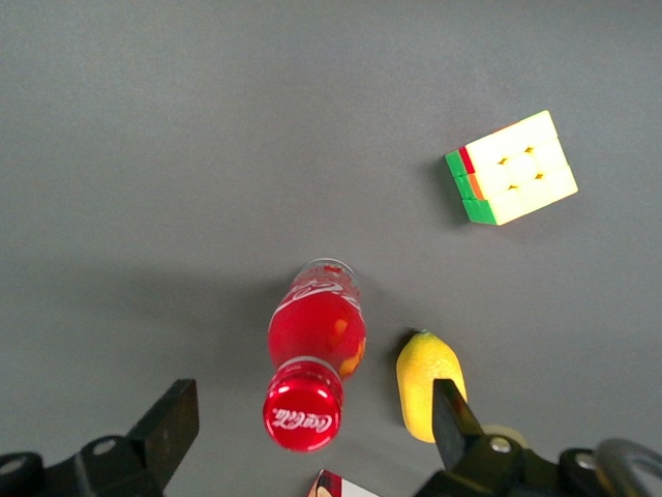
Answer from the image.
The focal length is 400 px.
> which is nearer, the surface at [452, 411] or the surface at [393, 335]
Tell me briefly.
The surface at [452, 411] is nearer.
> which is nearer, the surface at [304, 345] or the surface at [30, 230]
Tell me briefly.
The surface at [304, 345] is nearer.
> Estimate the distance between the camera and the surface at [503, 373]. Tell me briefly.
Roughly 32.9 cm from the viewpoint.
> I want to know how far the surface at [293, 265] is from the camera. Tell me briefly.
Looks like 31.8 cm.
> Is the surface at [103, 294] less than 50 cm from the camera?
Yes.
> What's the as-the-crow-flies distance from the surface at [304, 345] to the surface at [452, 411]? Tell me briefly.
It comes to 7.7 cm.
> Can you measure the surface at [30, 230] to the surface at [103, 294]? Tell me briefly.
~7.6 cm
